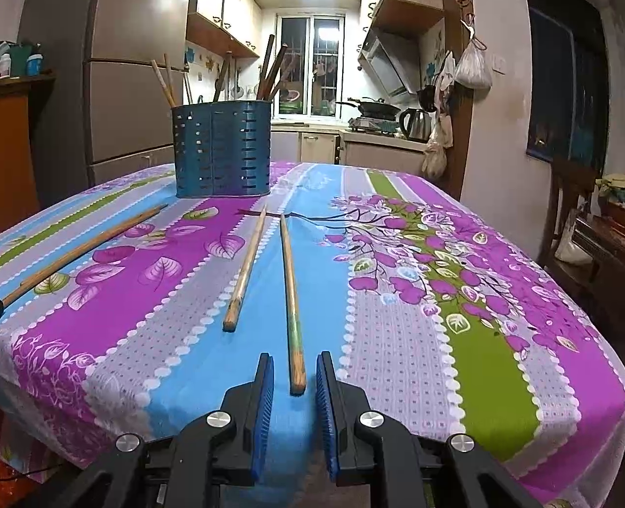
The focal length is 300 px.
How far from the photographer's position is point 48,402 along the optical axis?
4.43 inches

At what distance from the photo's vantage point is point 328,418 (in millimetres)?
80

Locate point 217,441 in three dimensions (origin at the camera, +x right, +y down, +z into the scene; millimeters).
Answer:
(-25, 49, 66)

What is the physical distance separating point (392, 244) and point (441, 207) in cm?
22.3

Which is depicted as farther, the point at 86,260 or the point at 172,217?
the point at 172,217

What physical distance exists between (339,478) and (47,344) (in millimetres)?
173

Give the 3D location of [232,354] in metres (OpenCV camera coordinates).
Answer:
(-0.039, 0.049, 0.139)

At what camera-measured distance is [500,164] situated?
4.163ft

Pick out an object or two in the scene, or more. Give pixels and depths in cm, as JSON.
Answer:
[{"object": "holder", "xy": [221, 150], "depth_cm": 39.8}]

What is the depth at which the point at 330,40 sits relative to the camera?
297.4 cm

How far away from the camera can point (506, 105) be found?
1.142 meters

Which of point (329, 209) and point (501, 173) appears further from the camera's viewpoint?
point (501, 173)

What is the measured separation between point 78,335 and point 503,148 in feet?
5.460

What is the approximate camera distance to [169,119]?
43.12 inches

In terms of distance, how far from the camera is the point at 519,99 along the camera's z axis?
43.95 inches

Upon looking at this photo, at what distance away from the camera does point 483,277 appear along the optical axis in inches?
9.13

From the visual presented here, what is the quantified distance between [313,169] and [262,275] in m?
0.517

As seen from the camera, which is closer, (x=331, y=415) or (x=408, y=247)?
(x=331, y=415)
